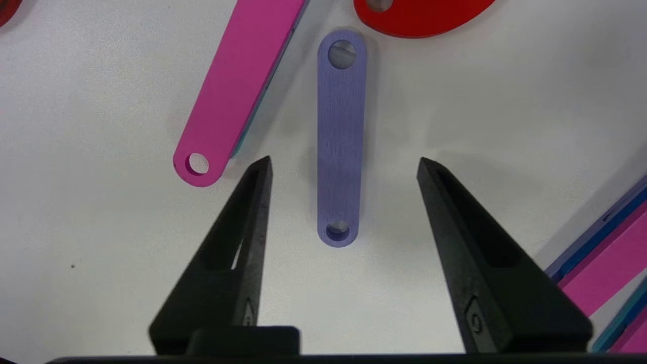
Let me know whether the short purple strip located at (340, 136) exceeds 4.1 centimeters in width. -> no
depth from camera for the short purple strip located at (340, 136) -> It's roughly 13.0 centimeters from the lens.
